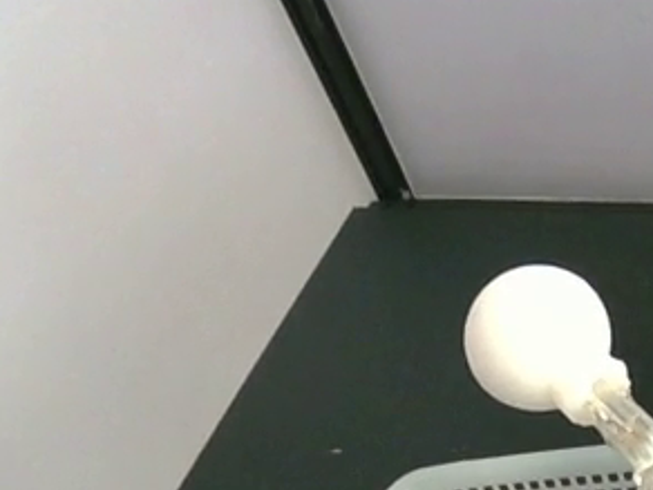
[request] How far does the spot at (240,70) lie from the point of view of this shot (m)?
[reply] 0.867 m.
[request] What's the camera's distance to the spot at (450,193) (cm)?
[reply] 102.2 cm.
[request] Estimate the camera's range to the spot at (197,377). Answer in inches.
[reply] 32.7 in.
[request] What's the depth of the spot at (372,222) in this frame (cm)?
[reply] 98.4 cm.
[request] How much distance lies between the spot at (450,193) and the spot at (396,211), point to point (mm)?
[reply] 80 mm.
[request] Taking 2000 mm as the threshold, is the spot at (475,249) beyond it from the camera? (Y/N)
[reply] N.
